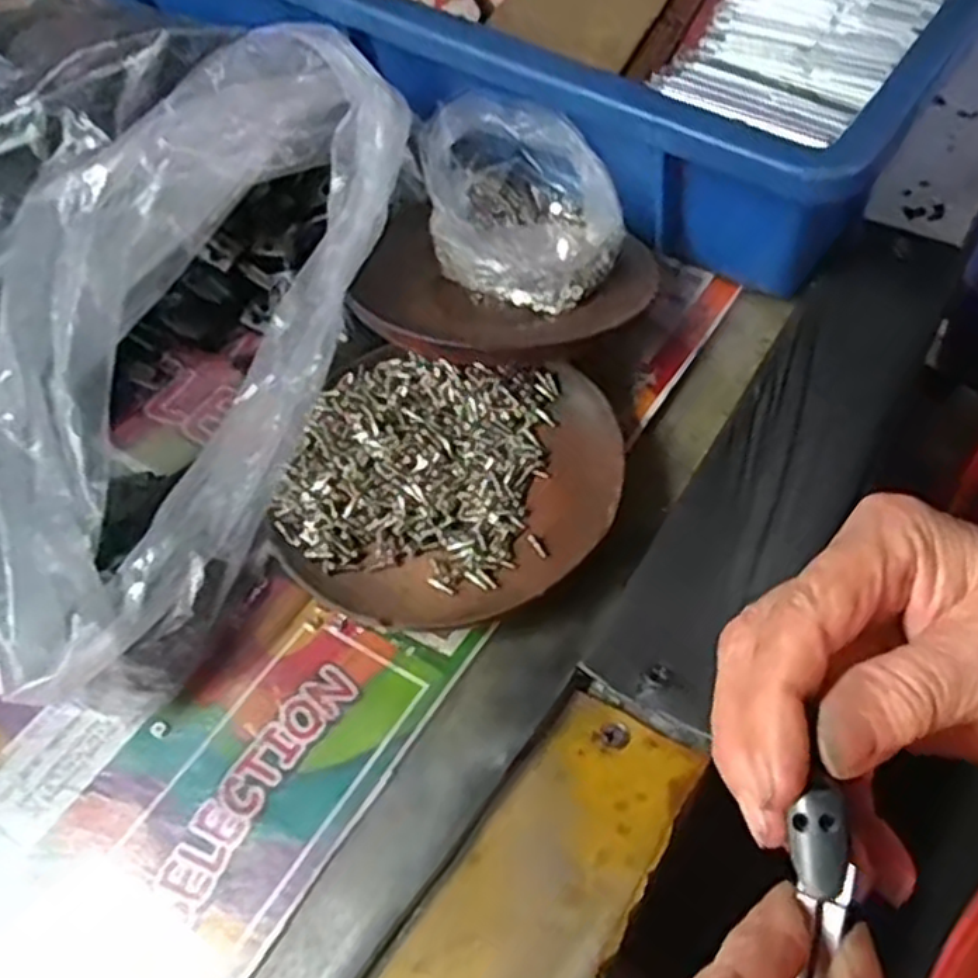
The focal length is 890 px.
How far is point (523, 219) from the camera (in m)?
0.315
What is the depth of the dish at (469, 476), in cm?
29.7
